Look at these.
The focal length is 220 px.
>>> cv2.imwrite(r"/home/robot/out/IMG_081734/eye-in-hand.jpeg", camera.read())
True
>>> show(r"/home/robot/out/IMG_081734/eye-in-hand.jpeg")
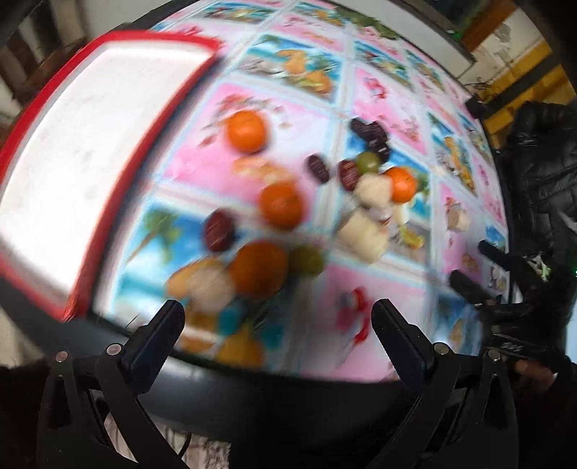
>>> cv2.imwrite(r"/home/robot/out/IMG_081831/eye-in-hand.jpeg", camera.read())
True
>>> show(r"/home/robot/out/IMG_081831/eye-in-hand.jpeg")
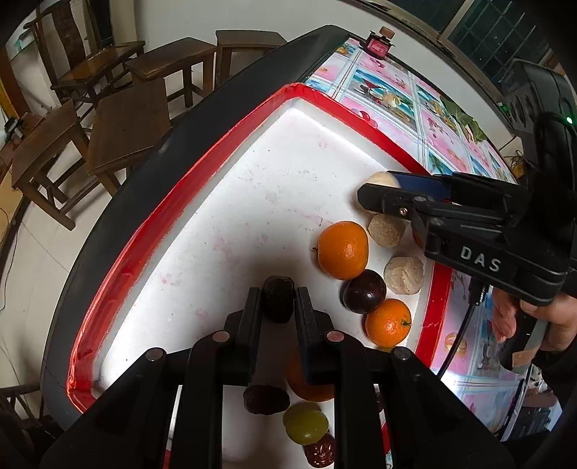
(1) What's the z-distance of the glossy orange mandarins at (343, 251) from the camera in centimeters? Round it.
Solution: 12 cm.
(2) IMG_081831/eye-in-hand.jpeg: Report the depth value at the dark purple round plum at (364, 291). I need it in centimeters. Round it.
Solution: 12 cm.
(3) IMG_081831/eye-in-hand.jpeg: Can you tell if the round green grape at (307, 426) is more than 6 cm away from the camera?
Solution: Yep.
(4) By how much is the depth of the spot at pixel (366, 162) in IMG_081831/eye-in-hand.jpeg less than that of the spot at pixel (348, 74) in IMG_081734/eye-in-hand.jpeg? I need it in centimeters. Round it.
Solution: 4 cm.
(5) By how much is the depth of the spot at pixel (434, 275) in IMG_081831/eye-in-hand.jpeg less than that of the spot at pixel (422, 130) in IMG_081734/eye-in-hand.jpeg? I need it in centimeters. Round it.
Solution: 9 cm.
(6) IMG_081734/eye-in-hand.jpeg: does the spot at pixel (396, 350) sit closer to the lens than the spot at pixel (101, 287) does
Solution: Yep.
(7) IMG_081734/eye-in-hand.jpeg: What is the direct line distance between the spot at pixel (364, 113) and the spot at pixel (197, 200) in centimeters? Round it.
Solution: 21 cm.
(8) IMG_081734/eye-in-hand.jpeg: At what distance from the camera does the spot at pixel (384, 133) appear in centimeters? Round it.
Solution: 20 cm.
